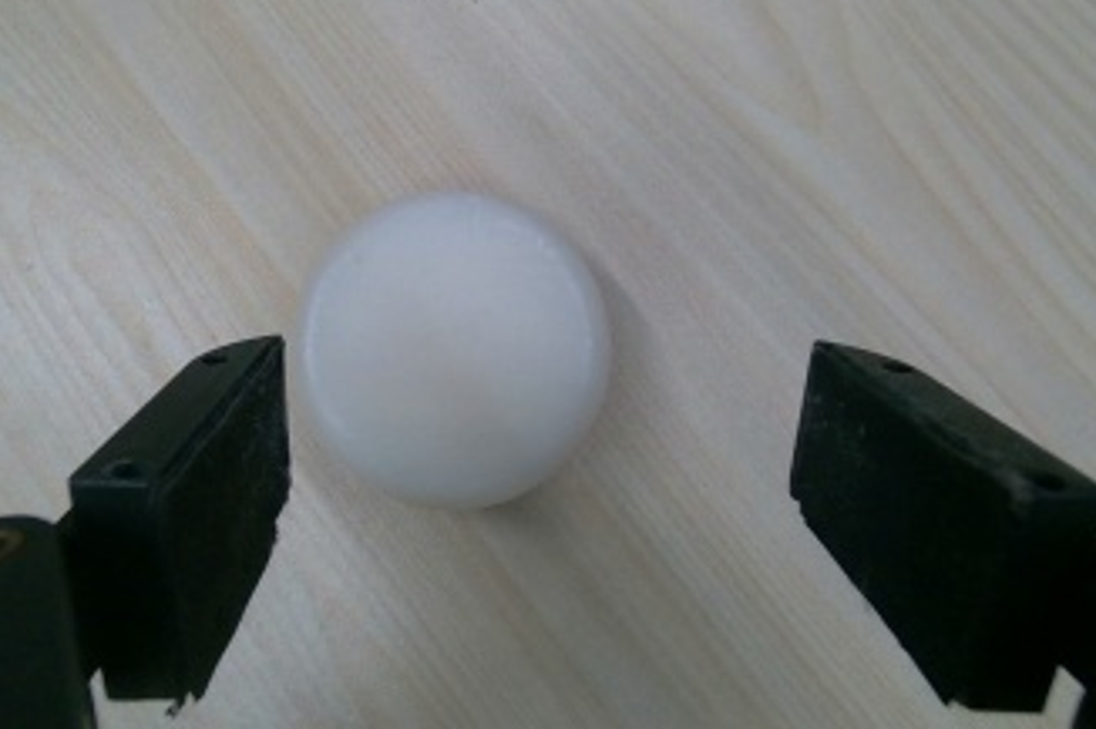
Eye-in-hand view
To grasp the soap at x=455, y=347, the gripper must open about 2.4 in.
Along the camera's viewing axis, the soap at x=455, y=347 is 5.6 in out.
